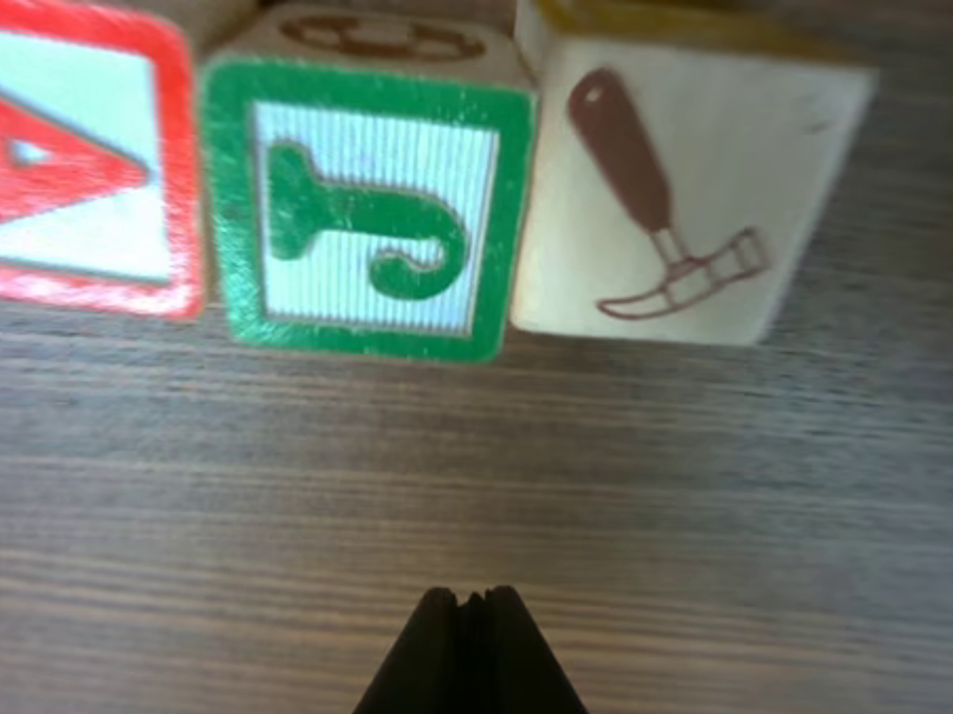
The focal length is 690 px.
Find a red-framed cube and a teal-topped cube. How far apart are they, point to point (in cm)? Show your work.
Red-framed cube: pixel (22, 95), depth ≈ 5.8 cm
Teal-topped cube: pixel (370, 108), depth ≈ 6.0 cm
Difference in the image plane ≈ 3.0 cm
Depth difference = 6.0 - 5.8 = 0.2 cm
Straight-line distance = sqrt(difference in the image plane^2 + depth difference^2) = sqrt(3.0^2 + 0.2^2) = 3.0 cm
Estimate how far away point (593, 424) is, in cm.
12.4
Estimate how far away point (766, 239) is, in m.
0.069
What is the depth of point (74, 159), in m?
0.061
